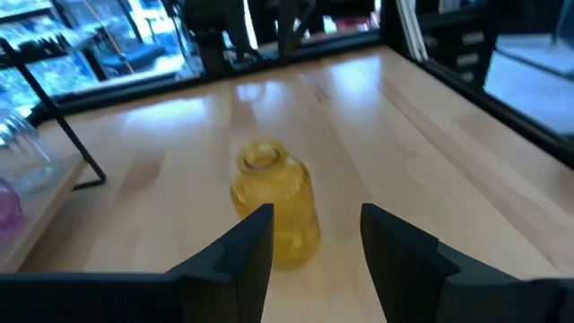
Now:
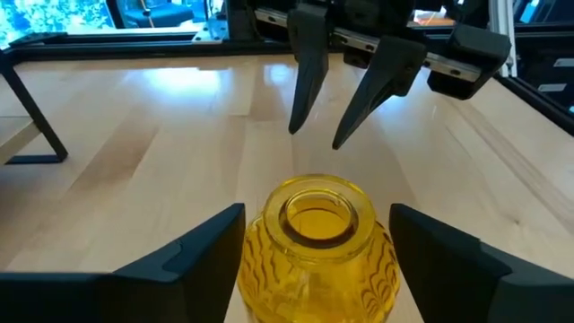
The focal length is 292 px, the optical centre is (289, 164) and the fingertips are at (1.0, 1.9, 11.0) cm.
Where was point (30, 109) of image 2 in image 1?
[79, 147]
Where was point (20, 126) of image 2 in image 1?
[76, 160]
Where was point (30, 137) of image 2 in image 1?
[82, 168]
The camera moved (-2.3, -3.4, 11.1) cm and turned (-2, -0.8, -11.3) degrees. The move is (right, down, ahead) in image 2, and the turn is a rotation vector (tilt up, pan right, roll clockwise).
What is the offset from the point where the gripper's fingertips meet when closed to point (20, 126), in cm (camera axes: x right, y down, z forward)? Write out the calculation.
In image 1: (76, 160)
Lens distortion: small
Corrected for the turn = (76, 160) rotated by (2, 0.8, 11.3) degrees = (87, 109)
Shift in x = 87 - 20 = 67 px
Pixels from centre = 87 - 289 = -202 px
Depth = (focal length * move right - pixels from centre * move ahead) / shift = (292 * (-2.3) - (-202) * 11.1) / 67 = (-671.6 - (-2242.2)) / 67 = 1570.6 / 67 = 23.4 cm
Right of the camera ~ -21.9 cm
Down from the camera ~ -3.2 cm
Offset = (right, down, depth) - fingertips = (-21.9, -3.2, 23.4) - (1.0, 1.9, 11.0) = (-22.9, -5.1, 12.4) cm
If I closed now, would that point be between the fingertips? no
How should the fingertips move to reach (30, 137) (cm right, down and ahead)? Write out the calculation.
In image 1: (82, 168)
Lens distortion: small
Corrected for the turn = (82, 168) rotated by (2, 0.8, 11.3) degrees = (92, 118)
Shift in x = 92 - 30 = 62 px
Pixels from centre = 92 - 289 = -197 px
Depth = (focal length * move right - pixels from centre * move ahead) / shift = (292 * (-2.3) - (-197) * 11.1) / 62 = (-671.6 - (-2186.7)) / 62 = 1515.1 / 62 = 24.4 cm
Right of the camera ~ -22.0 cm
Down from the camera ~ -2.3 cm
Offset = (right, down, depth) - fingertips = (-22.0, -2.3, 24.4) - (1.0, 1.9, 11.0) = (-23.0, -4.2, 13.4) cm
If I closed now, would that point be between the fingertips? no
